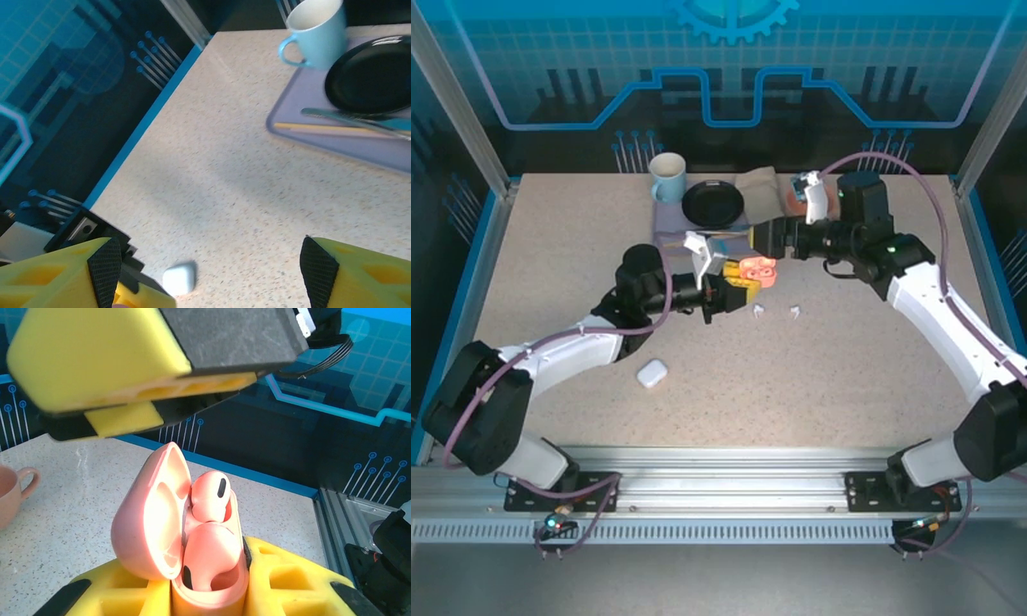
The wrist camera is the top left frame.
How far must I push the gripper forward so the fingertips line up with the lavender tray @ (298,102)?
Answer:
approximately 386 millimeters
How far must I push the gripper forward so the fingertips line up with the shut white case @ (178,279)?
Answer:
approximately 210 millimeters
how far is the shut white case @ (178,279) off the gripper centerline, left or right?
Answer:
left by 49 millimeters
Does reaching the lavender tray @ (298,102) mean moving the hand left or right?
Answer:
right
